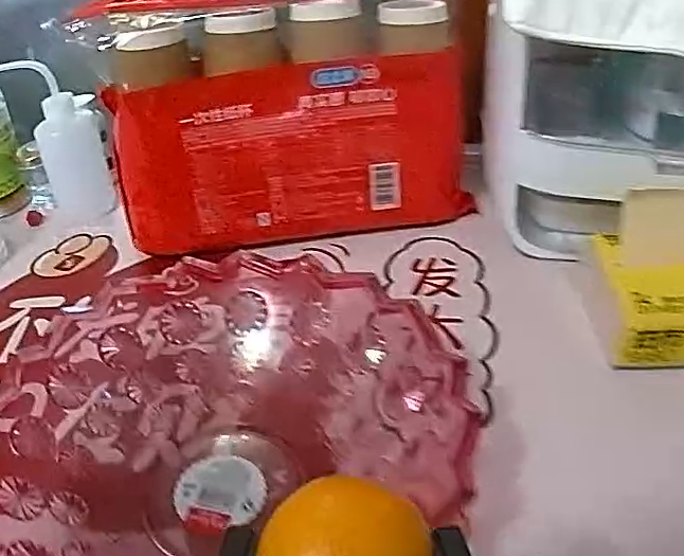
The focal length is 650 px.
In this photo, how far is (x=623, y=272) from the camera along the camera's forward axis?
1.354 feet

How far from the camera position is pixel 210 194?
510 mm

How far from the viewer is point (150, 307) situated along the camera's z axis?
407mm

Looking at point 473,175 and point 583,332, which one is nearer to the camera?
point 583,332

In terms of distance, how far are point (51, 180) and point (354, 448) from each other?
16.66 inches

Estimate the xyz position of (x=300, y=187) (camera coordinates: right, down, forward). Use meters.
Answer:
(-0.033, -0.073, 0.517)

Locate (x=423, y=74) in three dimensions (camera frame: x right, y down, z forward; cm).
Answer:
(6.2, -15.9, 48.3)

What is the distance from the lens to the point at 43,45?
0.642 m

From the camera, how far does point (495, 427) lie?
0.380 metres

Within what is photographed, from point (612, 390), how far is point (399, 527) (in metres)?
0.341

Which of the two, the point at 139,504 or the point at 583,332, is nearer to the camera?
the point at 139,504

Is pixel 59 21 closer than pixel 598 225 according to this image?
No

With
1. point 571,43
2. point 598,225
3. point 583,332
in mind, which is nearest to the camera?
point 571,43

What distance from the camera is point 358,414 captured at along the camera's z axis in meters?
0.370

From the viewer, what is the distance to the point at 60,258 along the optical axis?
1.851 ft

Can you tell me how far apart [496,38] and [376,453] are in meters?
0.325

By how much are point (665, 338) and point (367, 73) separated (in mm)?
286

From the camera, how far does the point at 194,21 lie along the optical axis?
1.527 ft

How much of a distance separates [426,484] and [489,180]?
1.041 ft

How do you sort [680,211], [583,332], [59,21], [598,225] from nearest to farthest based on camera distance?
[680,211] → [583,332] → [598,225] → [59,21]

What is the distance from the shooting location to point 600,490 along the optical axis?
13.27 inches

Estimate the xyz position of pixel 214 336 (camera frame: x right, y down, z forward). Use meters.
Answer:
(-0.082, 0.037, 0.412)

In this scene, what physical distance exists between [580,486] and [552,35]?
0.889ft
